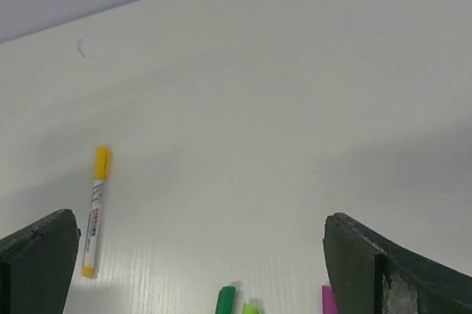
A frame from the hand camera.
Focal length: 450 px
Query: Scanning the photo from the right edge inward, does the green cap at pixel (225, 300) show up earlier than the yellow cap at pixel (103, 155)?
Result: Yes
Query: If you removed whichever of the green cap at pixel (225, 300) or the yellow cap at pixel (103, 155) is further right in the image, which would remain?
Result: The yellow cap
